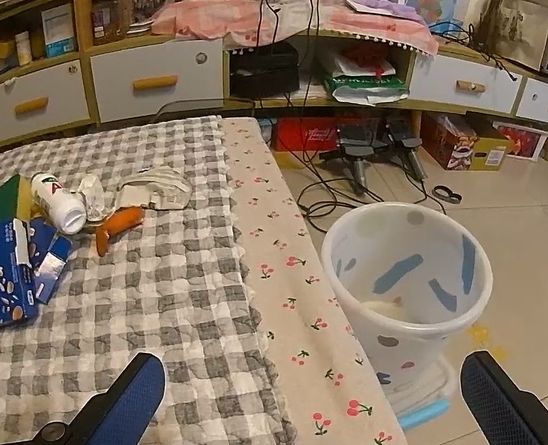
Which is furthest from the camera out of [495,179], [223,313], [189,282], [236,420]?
[495,179]

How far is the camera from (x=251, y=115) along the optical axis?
1046 millimetres

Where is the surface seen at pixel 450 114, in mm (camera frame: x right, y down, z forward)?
(604, -393, 1095)

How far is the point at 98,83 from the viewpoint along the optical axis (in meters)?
0.836

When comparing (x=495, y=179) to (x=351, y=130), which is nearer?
(x=351, y=130)

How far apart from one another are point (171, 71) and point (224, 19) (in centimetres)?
19.9

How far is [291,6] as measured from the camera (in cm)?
86.7

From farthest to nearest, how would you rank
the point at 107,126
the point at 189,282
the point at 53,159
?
1. the point at 107,126
2. the point at 53,159
3. the point at 189,282

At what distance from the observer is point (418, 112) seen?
3.552 ft

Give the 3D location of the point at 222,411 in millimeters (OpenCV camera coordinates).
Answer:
(-38, 127, 216)

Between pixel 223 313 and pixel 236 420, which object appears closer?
pixel 236 420

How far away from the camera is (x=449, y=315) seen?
1.330 feet

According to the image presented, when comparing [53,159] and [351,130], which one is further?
[351,130]

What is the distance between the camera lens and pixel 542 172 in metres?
1.173

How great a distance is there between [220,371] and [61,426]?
0.186 m

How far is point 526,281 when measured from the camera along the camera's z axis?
0.715m

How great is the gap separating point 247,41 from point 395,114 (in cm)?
53.9

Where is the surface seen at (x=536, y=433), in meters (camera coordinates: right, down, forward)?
(0.057, 0.046, 0.052)

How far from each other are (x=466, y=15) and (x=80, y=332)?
150.6 cm

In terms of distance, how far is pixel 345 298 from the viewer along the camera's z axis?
0.310m

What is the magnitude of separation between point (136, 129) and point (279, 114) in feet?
1.943

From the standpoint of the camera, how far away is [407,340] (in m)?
0.304

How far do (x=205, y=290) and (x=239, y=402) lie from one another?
0.354ft
